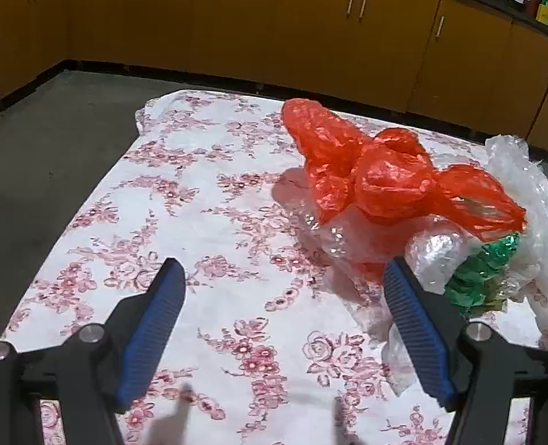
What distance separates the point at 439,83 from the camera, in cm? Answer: 147.9 centimeters
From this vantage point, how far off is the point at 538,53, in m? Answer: 1.254 meters
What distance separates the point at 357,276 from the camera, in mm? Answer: 216 millimeters
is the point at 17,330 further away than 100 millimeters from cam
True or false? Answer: true
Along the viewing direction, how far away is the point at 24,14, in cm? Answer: 109.9 centimeters
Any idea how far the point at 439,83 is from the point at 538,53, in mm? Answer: 617 millimeters
